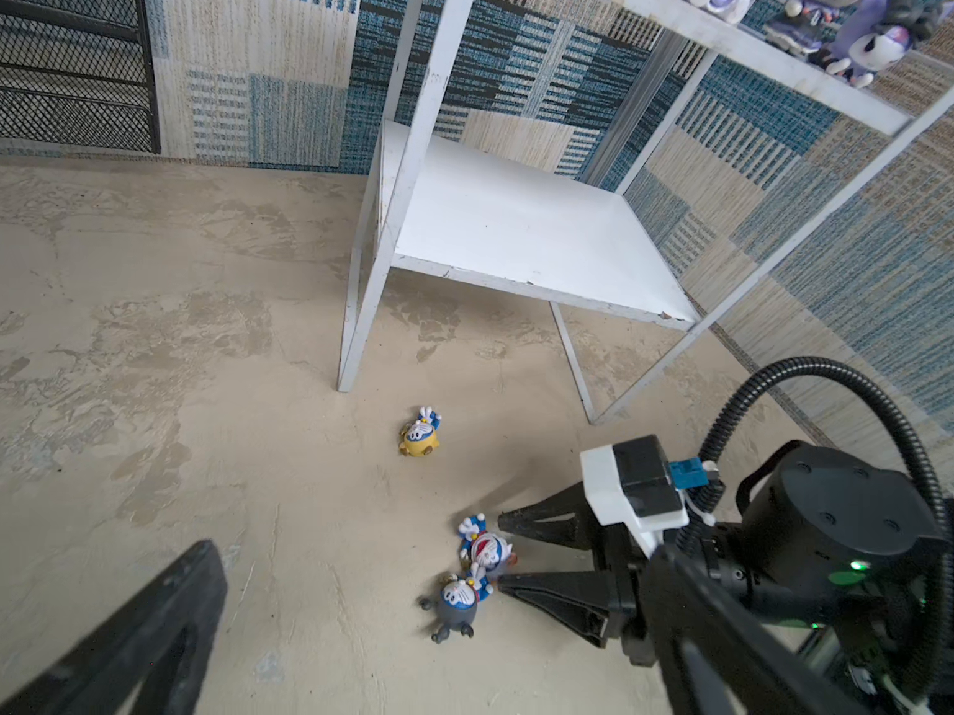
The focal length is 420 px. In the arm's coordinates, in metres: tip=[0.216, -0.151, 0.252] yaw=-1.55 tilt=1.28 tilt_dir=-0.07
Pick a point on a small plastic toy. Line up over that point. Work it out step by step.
Small plastic toy: at (418, 434)
Spot straight below the gripper: (315, 709)
Offset right in the image ≈ 0.049 m
Offset up in the image ≈ 0.170 m
Image right, in the arm's axes = (cos(yaw), sin(yaw)) = (cos(-1.55), sin(-1.55)) = (0.021, -1.000)
Image up, in the arm's axes = (-sin(yaw), cos(yaw)) = (1.000, 0.021)
Move = offset right × image right + offset up × image up = 0.049 × (0.021, -1.000) + 0.170 × (1.000, 0.021) = (0.171, -0.045) m
Goal = tip + move = (0.216, -0.151) + (0.171, -0.045) = (0.387, -0.196) m
Distance to move = √(0.171² + (-0.045)²) = 0.177 m
Lined up already (within 0.02 m)? 0.177 ≥ 0.02, so no
